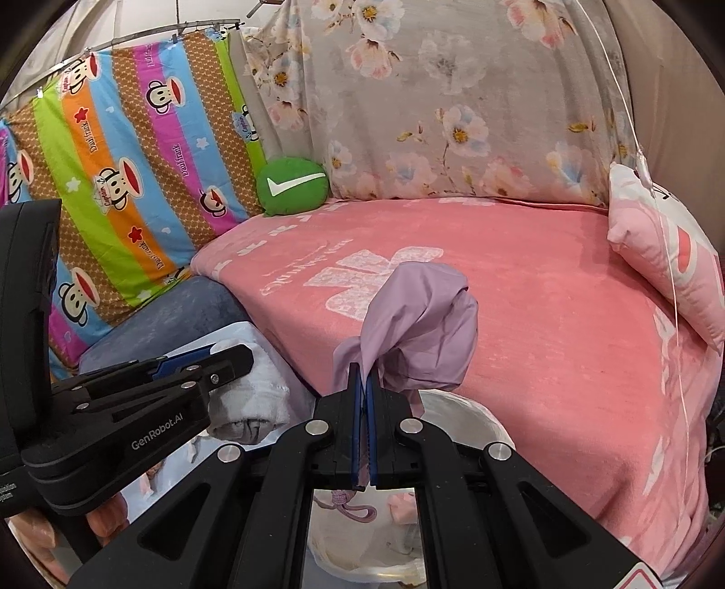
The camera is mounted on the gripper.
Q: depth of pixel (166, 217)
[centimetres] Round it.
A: 90 centimetres.
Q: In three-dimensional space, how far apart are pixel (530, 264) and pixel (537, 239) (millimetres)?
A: 119 millimetres.
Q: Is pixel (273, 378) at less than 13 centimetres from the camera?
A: Nope.
